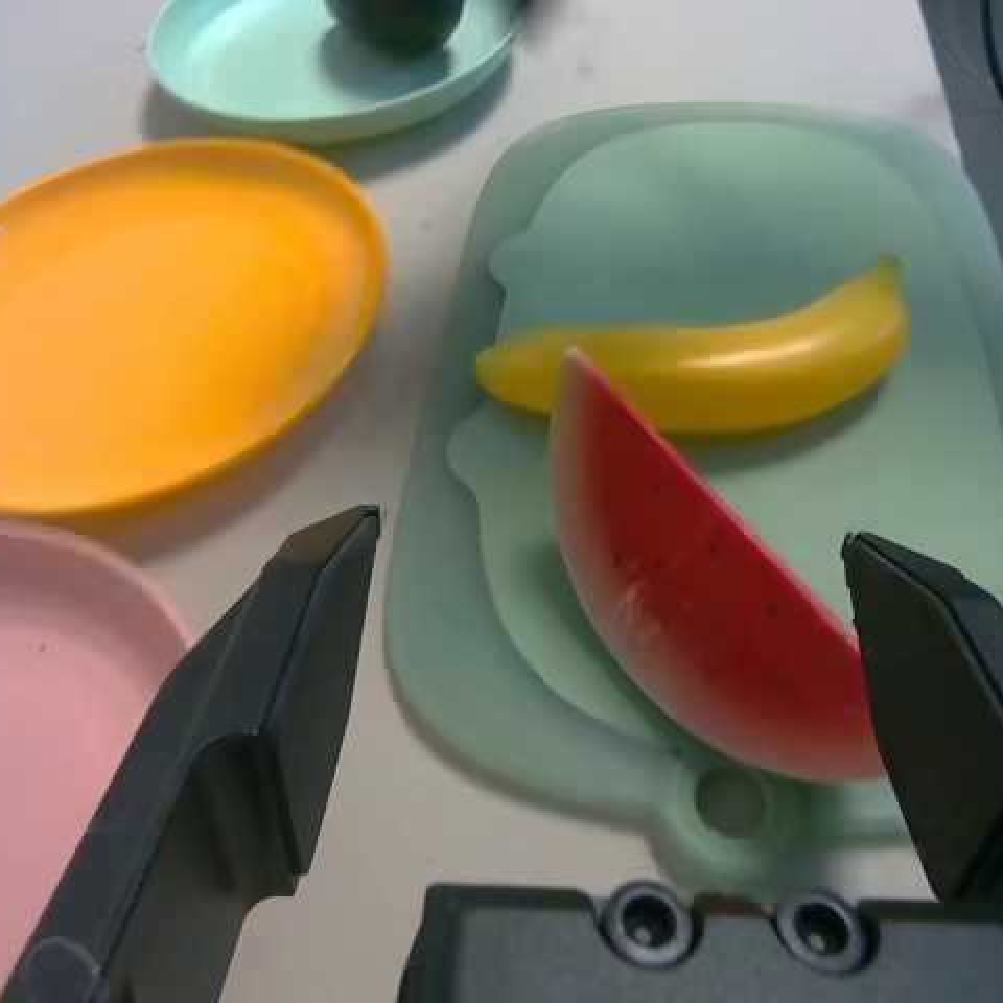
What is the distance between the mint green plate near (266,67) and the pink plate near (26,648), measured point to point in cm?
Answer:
31.9cm
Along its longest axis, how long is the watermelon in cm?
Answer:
9.5cm
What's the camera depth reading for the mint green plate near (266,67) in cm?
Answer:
41.2cm
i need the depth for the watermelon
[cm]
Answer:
17.0cm
